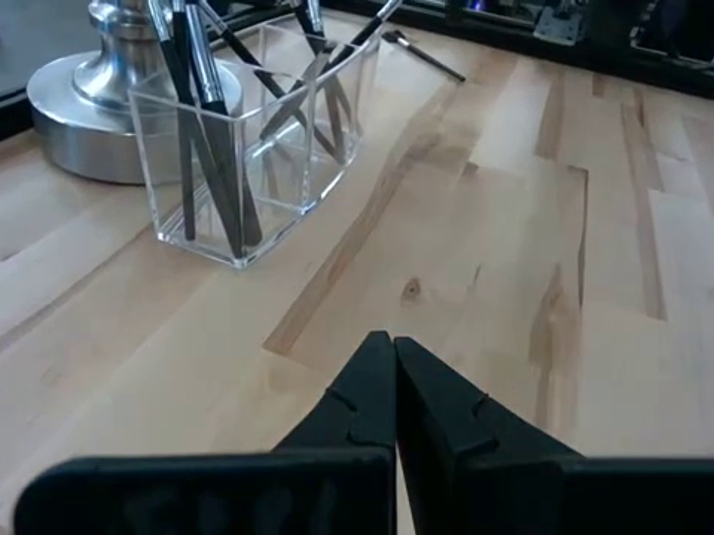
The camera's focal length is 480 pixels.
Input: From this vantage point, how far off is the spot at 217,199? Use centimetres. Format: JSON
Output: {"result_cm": 22.7}
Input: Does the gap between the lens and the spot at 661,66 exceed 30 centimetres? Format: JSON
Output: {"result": true}
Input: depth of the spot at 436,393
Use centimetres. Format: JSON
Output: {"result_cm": 7.6}
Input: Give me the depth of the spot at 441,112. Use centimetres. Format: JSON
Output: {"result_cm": 42.0}
